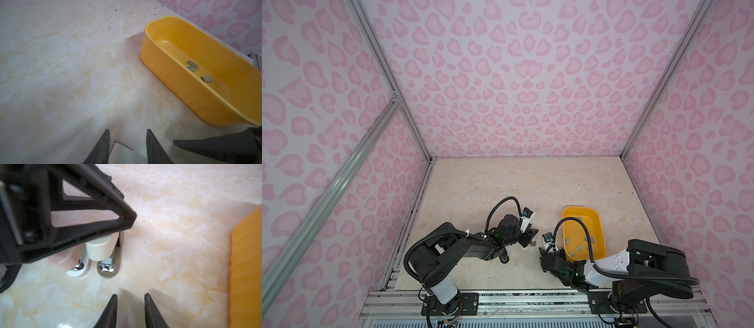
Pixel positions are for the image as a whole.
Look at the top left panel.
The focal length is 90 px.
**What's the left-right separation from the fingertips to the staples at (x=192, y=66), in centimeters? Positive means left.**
-17.9

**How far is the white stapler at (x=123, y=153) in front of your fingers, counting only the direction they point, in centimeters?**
0.7

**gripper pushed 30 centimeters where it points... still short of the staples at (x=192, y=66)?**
no

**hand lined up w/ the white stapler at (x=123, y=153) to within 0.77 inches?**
no

